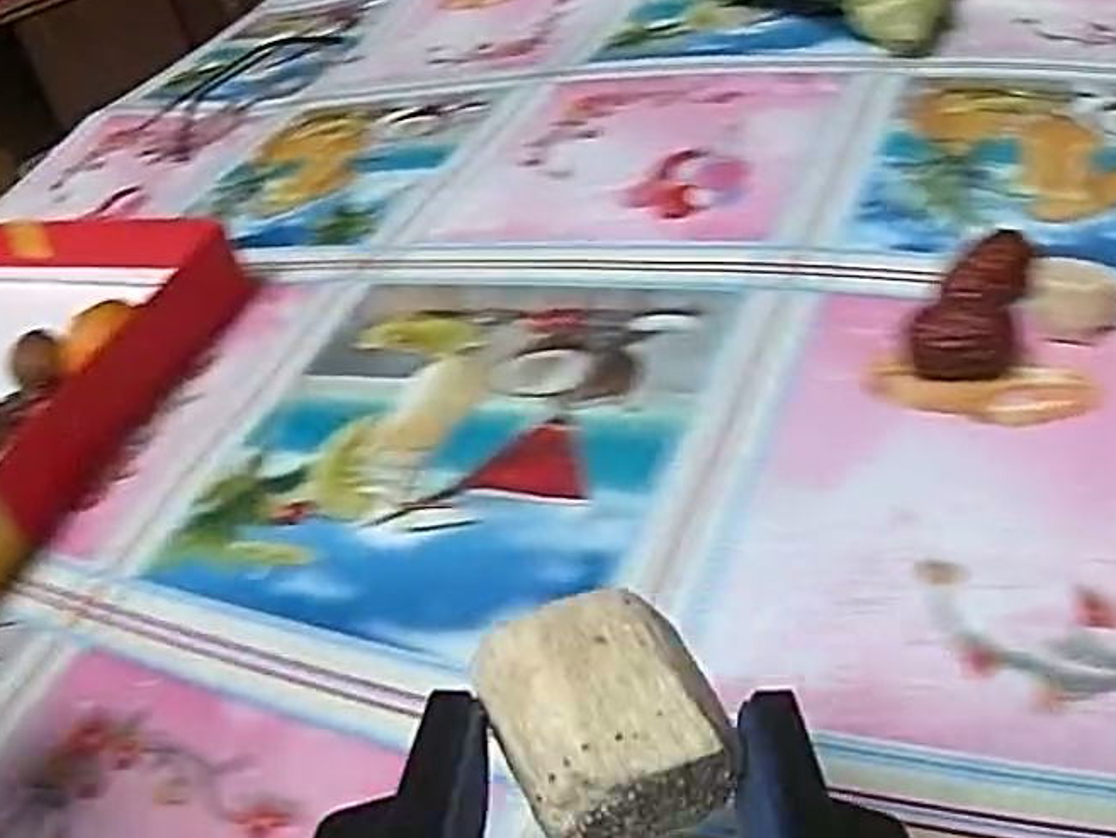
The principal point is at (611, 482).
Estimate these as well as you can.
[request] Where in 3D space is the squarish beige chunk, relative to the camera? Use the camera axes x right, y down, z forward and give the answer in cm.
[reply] 0.0, 2.9, 10.8
